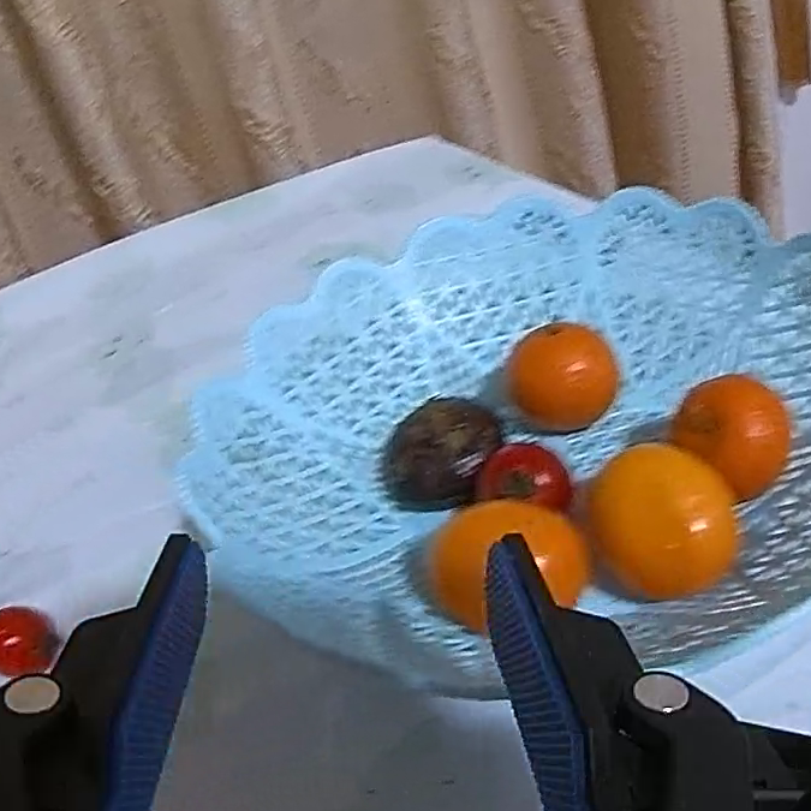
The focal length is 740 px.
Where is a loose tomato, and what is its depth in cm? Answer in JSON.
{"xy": [17, 636], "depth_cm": 21.5}
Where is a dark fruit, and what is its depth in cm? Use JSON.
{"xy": [445, 448], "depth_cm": 22.5}
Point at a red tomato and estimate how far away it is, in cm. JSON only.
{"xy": [523, 475], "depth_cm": 20.1}
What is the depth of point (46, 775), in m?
0.067
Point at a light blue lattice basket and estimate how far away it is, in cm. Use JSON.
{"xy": [804, 303], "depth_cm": 20.8}
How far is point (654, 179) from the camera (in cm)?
86.3
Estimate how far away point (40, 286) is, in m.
0.506
